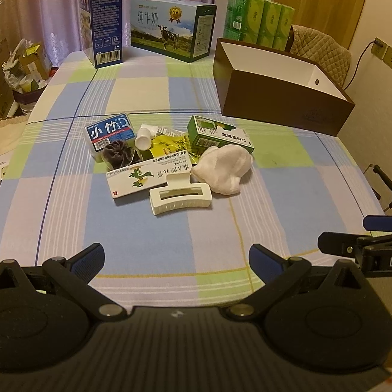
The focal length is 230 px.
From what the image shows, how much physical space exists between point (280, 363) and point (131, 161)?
335 mm

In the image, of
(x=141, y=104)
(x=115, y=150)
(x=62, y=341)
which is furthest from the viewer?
(x=141, y=104)

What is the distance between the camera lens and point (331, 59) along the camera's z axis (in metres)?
0.774

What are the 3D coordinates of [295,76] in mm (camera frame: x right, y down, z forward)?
(339, -394, 620)

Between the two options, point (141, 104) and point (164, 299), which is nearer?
point (164, 299)

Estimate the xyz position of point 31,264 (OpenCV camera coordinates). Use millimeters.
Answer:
(-227, 98, 242)

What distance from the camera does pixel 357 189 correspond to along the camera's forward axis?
42.5cm

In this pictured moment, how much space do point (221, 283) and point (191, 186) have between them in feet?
0.469

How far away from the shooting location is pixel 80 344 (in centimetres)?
4.2

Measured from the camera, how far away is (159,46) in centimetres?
64.2

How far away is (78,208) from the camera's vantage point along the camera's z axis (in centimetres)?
30.6

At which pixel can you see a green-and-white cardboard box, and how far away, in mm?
(219, 135), 373 mm

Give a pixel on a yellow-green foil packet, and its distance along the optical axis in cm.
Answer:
[169,145], 37.8 cm

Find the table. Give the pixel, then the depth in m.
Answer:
(288, 187), 0.393 m

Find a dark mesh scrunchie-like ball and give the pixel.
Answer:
[118,155]

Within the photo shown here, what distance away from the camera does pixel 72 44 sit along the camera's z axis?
1.202m

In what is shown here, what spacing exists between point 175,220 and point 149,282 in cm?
9.8

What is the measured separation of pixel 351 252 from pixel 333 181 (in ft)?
1.101

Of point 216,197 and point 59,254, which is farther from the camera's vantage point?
point 216,197

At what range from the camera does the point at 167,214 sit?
0.324 meters

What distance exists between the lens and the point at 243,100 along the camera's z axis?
1.489ft
